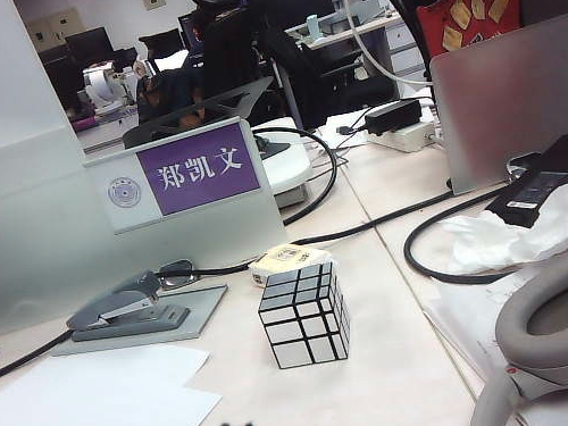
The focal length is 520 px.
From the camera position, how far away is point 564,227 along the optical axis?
0.403 meters

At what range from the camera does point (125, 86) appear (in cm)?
359.5

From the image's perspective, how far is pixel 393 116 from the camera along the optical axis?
2.737 feet

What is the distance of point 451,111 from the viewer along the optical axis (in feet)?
1.909

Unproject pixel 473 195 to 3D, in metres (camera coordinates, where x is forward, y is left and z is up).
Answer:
(0.604, -0.220, 0.020)

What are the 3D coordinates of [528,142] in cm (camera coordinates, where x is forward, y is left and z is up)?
(60.5, -28.3, 8.1)

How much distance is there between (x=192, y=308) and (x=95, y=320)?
103 millimetres

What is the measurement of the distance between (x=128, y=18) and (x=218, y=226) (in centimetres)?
674.7

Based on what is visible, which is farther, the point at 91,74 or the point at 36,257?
the point at 91,74

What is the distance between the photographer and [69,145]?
70.9 centimetres

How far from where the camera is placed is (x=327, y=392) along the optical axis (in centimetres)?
37.0

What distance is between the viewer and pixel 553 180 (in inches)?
20.16

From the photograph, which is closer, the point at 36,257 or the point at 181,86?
the point at 36,257

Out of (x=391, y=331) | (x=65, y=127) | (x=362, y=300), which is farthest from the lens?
(x=65, y=127)

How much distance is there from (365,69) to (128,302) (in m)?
3.386

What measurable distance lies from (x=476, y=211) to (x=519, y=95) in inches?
5.58

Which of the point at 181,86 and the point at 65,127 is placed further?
the point at 181,86

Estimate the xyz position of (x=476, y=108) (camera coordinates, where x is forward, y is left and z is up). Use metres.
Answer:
(0.584, -0.215, 0.117)

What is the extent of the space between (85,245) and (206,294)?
6.53 inches

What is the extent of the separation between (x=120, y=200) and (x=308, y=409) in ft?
1.131

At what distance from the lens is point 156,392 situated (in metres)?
0.435

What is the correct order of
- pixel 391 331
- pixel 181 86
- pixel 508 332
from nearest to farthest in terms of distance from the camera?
pixel 508 332, pixel 391 331, pixel 181 86

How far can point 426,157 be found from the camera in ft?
2.554
